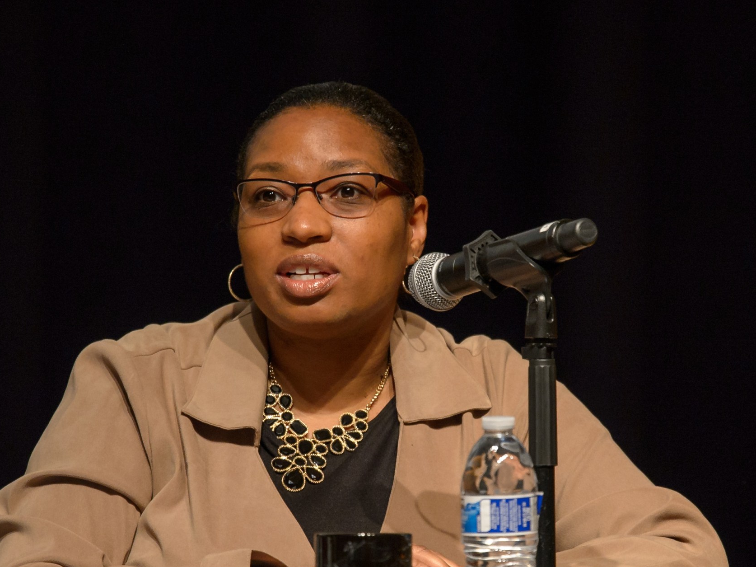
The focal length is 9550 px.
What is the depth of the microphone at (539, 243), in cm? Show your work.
Edges: (408, 291), (597, 229)
True size across the view ≈ 16.3 cm
Apparent size = √((597 − 408)² + (291 − 229)²) = 199 px
Depth = focal length × true size ÷ apparent size = 9550 × 16.3 ÷ 199 = 782.2 cm
